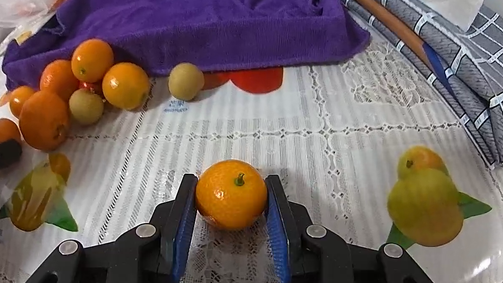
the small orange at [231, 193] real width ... 3 cm.
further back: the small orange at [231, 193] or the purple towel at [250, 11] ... The purple towel.
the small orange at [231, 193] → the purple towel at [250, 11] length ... 19 cm.
